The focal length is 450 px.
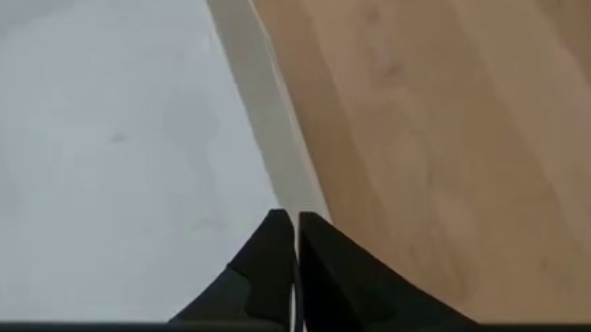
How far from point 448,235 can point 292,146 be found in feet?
0.362

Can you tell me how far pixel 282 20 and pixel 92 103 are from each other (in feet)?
0.535

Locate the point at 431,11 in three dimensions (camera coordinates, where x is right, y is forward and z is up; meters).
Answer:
(0.092, 0.315, 0.106)

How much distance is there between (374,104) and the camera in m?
0.304

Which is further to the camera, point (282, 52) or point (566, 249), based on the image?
point (282, 52)

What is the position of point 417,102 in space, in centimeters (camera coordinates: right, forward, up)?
(7.8, 29.8, 4.1)

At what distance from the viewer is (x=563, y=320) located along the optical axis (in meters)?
0.246

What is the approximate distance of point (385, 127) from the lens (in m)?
0.298

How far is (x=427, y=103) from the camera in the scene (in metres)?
0.296

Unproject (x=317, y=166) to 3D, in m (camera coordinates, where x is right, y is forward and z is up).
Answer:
(0.014, 0.300, 0.000)

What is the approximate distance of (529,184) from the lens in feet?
0.881

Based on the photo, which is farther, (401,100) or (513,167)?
(401,100)

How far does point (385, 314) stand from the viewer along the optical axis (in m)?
0.062

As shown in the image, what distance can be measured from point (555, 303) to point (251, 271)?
0.760ft

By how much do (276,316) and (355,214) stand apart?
228 mm

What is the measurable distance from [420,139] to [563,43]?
10.3 centimetres

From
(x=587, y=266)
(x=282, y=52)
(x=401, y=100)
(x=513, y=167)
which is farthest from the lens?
(x=282, y=52)

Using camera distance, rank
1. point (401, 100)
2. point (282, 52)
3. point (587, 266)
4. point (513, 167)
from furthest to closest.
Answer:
1. point (282, 52)
2. point (401, 100)
3. point (513, 167)
4. point (587, 266)

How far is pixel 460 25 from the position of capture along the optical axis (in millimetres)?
307

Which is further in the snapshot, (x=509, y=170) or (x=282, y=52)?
(x=282, y=52)

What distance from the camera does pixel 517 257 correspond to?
0.259 meters

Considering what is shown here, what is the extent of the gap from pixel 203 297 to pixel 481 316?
9.00 inches

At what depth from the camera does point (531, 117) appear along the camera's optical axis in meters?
0.279
